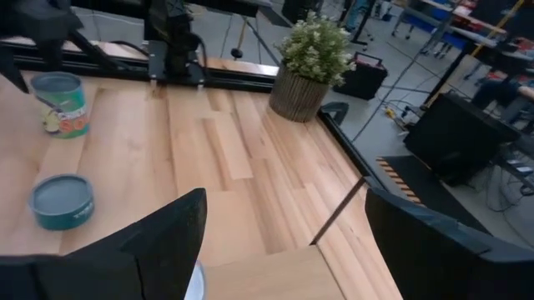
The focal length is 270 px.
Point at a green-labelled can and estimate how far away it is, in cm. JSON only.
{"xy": [56, 86], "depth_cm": 41.1}
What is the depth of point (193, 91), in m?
0.656
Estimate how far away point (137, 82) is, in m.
0.617
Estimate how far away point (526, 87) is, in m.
2.118
